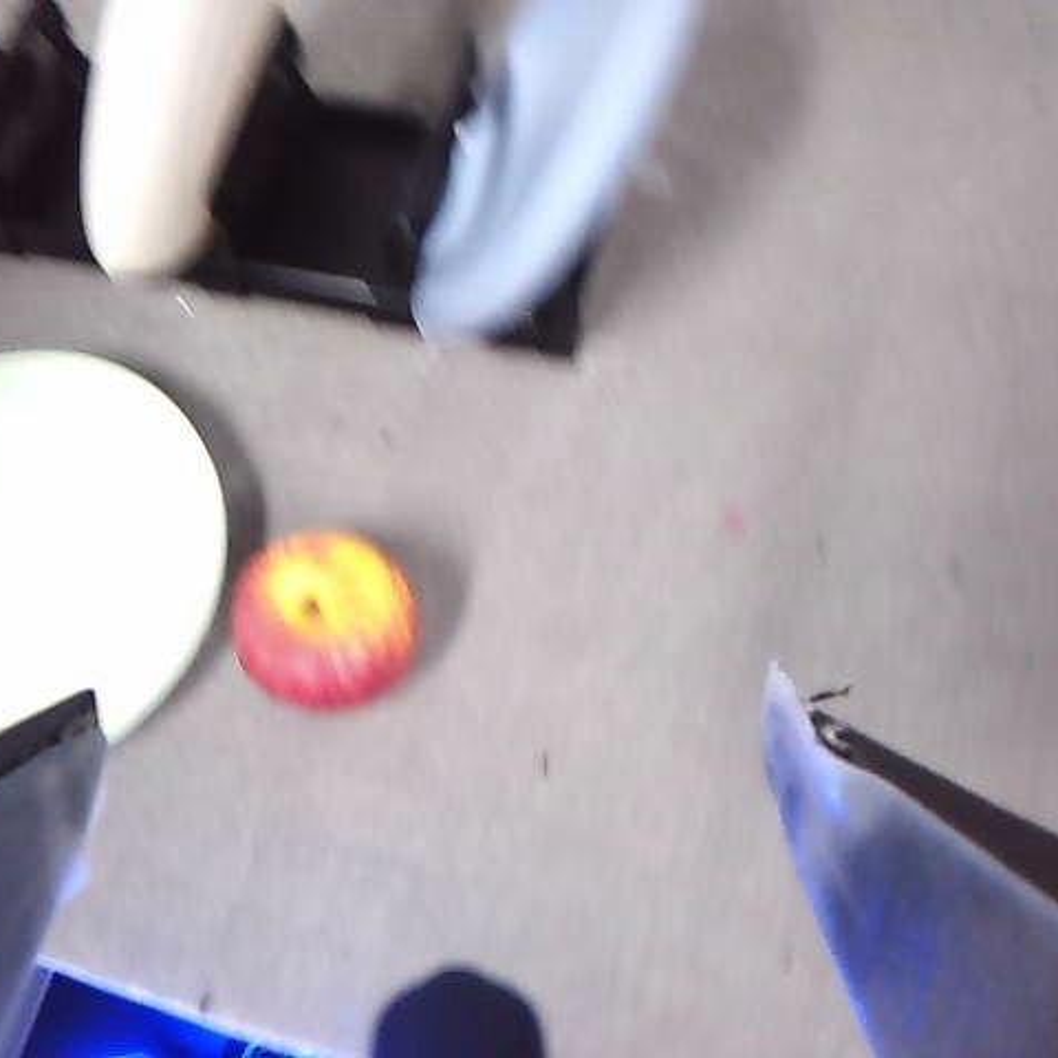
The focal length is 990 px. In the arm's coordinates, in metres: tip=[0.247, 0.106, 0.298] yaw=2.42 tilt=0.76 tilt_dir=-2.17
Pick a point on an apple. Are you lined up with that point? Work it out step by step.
Apple: pixel (327, 620)
Spot straight below the gripper: (517, 852)
Offset right in the image ~ -0.069 m
Offset up in the image ~ 0.081 m
Image right, in the arm's axes = (cos(yaw), sin(yaw)) = (cos(2.42), sin(2.42)) = (-0.751, 0.661)
Image up, in the arm's axes = (-sin(yaw), cos(yaw)) = (-0.661, -0.751)
Move = offset right * image right + offset up * image up = -0.069 * (-0.751, 0.661) + 0.081 * (-0.661, -0.751) = (-0.002, -0.106) m
New position = tip + move = (0.247, 0.106) + (-0.002, -0.106) = (0.245, 0.000) m
Distance to move = sqrt((-0.002)**2 + (-0.106)**2) = 0.106 m
Lined up (within 0.02 m)? 0.106 >= 0.02, so no
